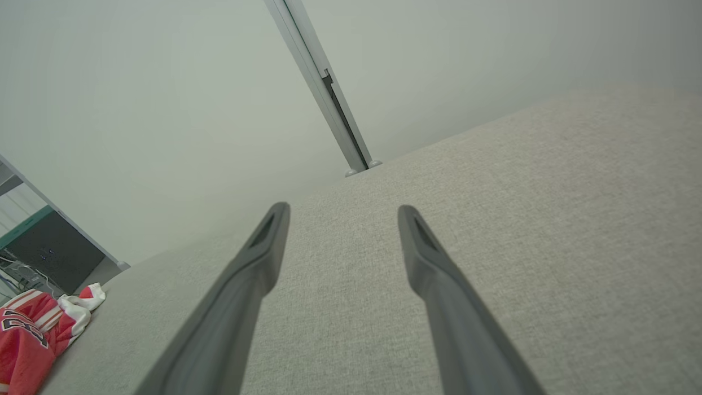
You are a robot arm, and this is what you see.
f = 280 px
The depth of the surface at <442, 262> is 0.078 metres.
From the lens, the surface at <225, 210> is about 0.863 metres away.
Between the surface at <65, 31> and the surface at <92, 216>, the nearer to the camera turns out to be the surface at <65, 31>.
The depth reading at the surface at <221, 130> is 0.719 metres.
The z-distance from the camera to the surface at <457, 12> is 0.549 metres.
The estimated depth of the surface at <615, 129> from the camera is 0.277 metres.
